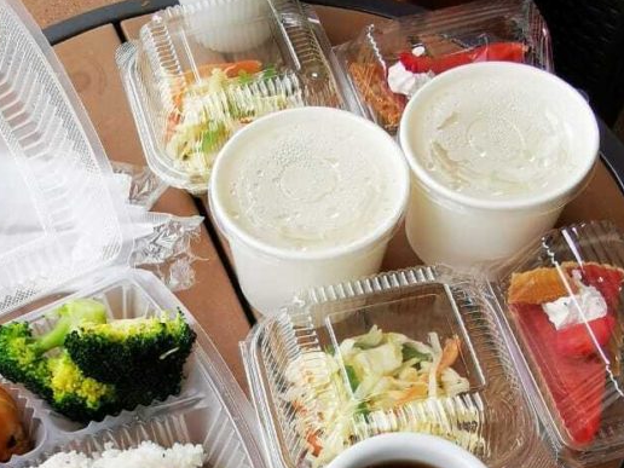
Tell me the width of the white plastic cup with lid at 492,161 in the real world. Tell me briefly.
Answer: Roughly 11.4 centimeters.
If you measured straight from the dessert in clear container at 439,50 to the white plastic cup with lid at 492,161 with a ruler, what would you get? Tell me briefly.
Answer: Roughly 11.7 centimeters in a straight line.
